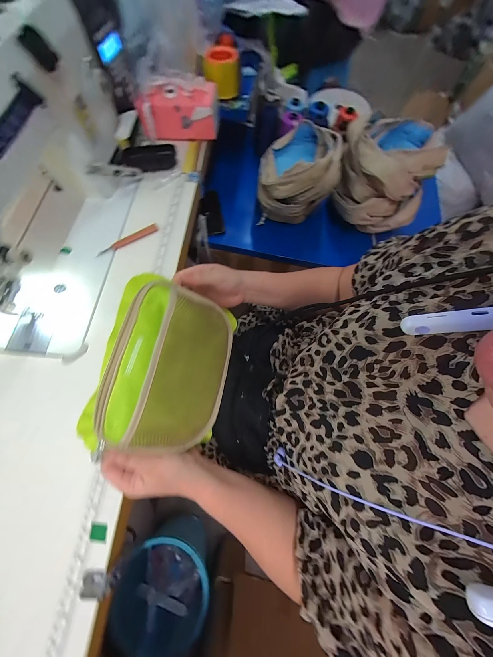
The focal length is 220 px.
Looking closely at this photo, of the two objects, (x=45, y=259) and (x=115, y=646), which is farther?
(x=115, y=646)

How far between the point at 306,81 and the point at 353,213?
155.7 cm

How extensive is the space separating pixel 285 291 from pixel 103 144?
17.15 inches

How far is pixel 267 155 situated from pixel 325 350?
0.570 metres

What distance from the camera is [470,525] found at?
0.472 feet

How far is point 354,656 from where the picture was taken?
0.203 m

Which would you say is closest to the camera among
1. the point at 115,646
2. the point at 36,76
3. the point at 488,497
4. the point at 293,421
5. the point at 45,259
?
the point at 488,497

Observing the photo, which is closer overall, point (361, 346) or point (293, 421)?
point (361, 346)

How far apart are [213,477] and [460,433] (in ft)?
0.841

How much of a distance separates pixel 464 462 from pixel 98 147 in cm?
64.9

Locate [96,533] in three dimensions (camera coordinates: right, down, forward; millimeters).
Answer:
(-191, 261, 283)

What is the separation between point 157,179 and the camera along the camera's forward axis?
1.581ft

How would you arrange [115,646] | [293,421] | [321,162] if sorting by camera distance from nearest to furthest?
[293,421] → [321,162] → [115,646]

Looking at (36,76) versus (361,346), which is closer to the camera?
(361,346)

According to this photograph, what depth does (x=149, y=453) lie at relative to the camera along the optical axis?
250mm

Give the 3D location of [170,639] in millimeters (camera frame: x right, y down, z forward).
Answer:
(-219, 897, 639)

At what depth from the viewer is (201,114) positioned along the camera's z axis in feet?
1.549

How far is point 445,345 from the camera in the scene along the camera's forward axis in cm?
19.0

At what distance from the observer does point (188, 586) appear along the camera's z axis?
71.9cm

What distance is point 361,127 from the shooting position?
0.525 metres

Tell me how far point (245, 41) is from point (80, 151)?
2.215 ft

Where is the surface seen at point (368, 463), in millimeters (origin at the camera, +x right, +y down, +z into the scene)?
(102, 114, 187)

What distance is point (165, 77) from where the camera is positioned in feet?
1.506
